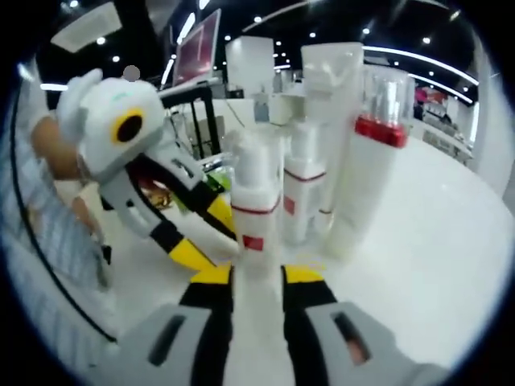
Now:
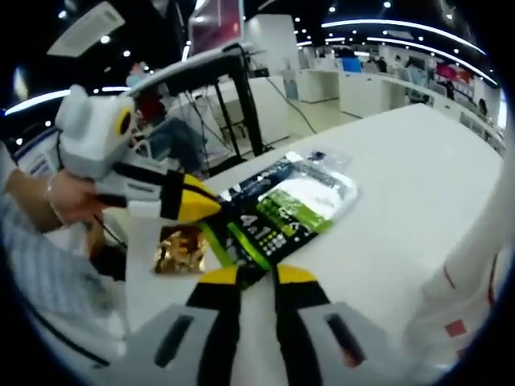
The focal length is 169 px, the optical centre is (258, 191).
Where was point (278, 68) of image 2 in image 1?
[253, 90]
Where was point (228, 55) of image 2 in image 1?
[200, 87]
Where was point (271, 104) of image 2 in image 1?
[240, 125]
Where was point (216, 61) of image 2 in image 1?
[191, 90]
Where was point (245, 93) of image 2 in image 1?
[212, 114]
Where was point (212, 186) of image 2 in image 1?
[178, 172]
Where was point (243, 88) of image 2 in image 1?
[211, 109]
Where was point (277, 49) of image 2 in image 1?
[254, 72]
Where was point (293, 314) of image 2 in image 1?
on the gripper
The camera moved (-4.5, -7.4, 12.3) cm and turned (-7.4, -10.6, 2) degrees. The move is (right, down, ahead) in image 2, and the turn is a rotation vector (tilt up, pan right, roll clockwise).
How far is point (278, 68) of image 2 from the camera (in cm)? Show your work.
Match in image 1: (253, 90)
Lens distortion: too large to triangulate
Estimated depth ≈ 310.5 cm
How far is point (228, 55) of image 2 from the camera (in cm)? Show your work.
Match in image 1: (200, 87)
Lens distortion: too large to triangulate
Estimated depth ≈ 22.1 cm
